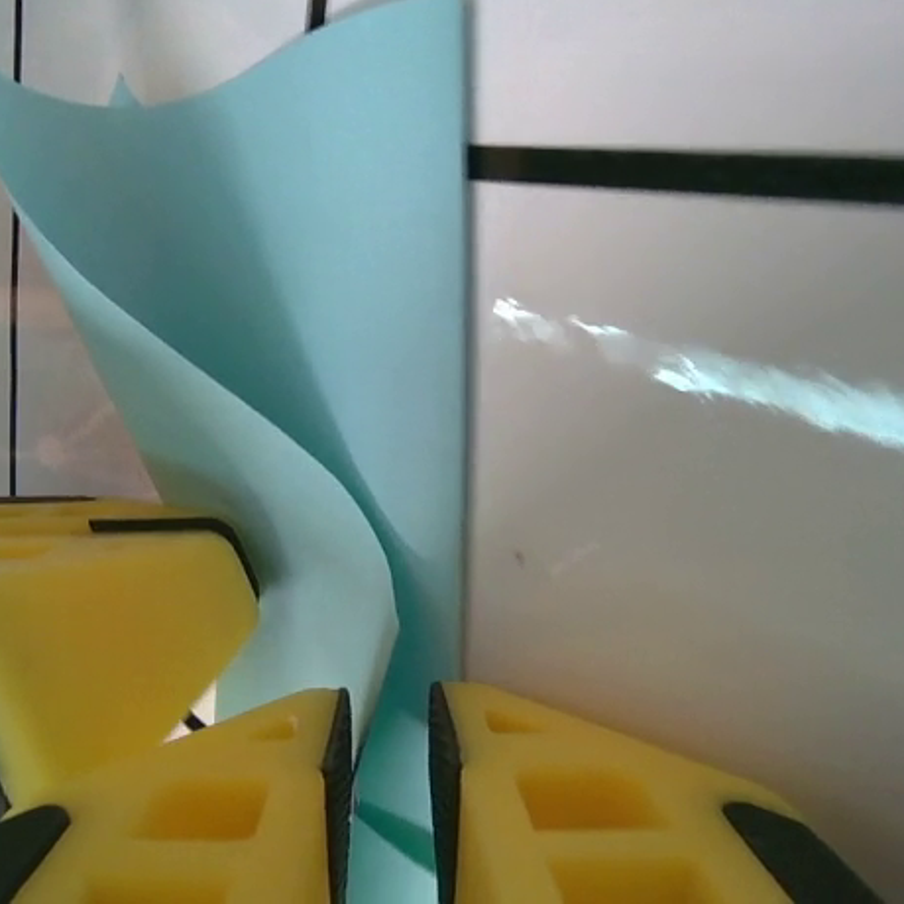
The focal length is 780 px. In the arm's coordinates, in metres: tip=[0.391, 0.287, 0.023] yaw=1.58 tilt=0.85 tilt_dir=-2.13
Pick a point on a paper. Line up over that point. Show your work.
Paper: at (315, 315)
Spot straight below the gripper: (438, 706)
Error right in the image ≈ -0.020 m
Error up in the image ≈ 0.051 m
Image right, in the arm's axes = (cos(yaw), sin(yaw)) = (cos(1.58), sin(1.58)) = (-0.009, 1.000)
Image up, in the arm's axes = (-sin(yaw), cos(yaw)) = (-1.000, -0.009)
Move = error right × image right + error up × image up = -0.020 × (-0.009, 1.000) + 0.051 × (-1.000, -0.009) = (-0.051, -0.020) m
New position = tip + move = (0.391, 0.287) + (-0.051, -0.020) = (0.340, 0.267) m
Length of the move = √((-0.051)² + (-0.020)²) = 0.055 m
Lined up to begin with (within 0.02 m)? 0.055 ≥ 0.02, so no
